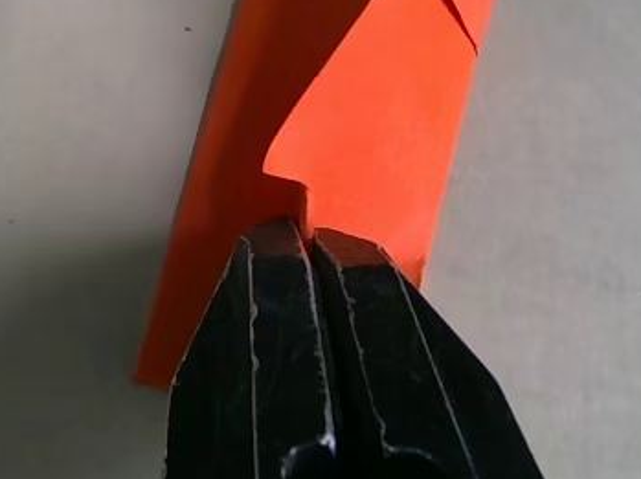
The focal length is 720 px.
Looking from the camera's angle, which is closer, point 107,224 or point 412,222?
point 107,224

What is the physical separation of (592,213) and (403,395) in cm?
8.6

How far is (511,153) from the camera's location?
13.5 centimetres

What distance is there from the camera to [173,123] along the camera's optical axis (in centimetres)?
10.3

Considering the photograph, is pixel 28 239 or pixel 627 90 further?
pixel 627 90

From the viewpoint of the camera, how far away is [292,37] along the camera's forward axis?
121 mm

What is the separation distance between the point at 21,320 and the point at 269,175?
43 mm

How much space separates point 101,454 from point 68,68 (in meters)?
0.05

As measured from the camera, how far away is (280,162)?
0.11 metres

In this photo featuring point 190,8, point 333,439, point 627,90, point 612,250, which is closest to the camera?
point 333,439

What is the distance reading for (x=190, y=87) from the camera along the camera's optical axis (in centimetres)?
10.7

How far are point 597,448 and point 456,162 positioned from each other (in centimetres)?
5.0

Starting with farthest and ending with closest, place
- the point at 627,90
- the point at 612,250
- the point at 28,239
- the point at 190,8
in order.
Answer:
the point at 627,90
the point at 612,250
the point at 190,8
the point at 28,239

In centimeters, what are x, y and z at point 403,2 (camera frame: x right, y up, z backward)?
(1.4, 4.1, -12.3)

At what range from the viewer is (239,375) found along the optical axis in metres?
0.07

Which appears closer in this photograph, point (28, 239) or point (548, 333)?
point (28, 239)

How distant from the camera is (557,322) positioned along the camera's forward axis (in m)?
0.12

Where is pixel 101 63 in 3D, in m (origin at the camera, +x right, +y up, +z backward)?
(-0.032, 0.026, -0.101)

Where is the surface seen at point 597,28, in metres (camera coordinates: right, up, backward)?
(0.063, 0.048, -0.165)

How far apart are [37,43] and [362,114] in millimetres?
52

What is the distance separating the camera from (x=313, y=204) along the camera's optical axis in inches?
4.36

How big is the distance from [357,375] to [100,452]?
1.33 inches

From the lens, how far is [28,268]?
0.09 m
